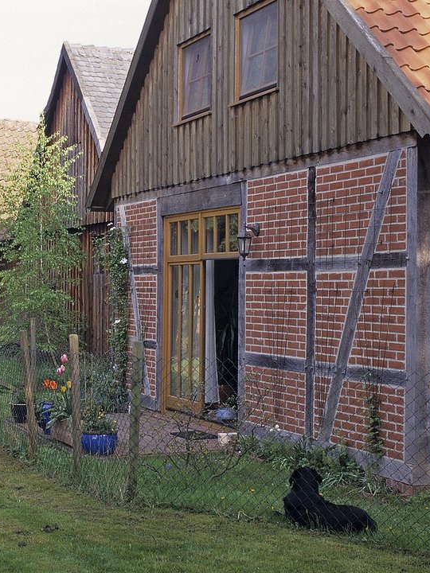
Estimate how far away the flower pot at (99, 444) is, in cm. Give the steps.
Edges: (81, 442), (117, 442)
Real size: about 37.7 cm
Apparent size = 117 - 81 = 36 px
Focal length: about 950 px
Distance = focal length * real size / apparent size = 950 * 37.7 / 36 = 994.9 cm
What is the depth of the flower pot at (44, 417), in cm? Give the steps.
Edges: (45, 401), (43, 433)
Real size: about 38.4 cm
Apparent size = sqrt((45 - 43)^2 + (433 - 401)^2) = 32 px
Distance = focal length * real size / apparent size = 950 * 38.4 / 32 = 1140.0 cm
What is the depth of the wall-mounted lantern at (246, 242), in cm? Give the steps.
Edges: (258, 223), (240, 256)
Real size: about 42.7 cm
Apparent size = sqrt((258 - 240)^2 + (256 - 223)^2) = 38 px
Distance = focal length * real size / apparent size = 950 * 42.7 / 38 = 1067.5 cm
